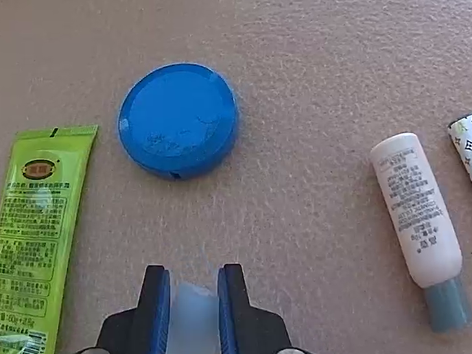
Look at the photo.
Question: Planning a pinch grasp on the round blue lid: how wide is it? Tell me briefly.
Answer: 5.0 cm

Question: I'd like to know the distance between the green tube near [43, 186] and the round blue lid near [180, 118]. Answer in a sentence.
Answer: It comes to 6.8 cm.

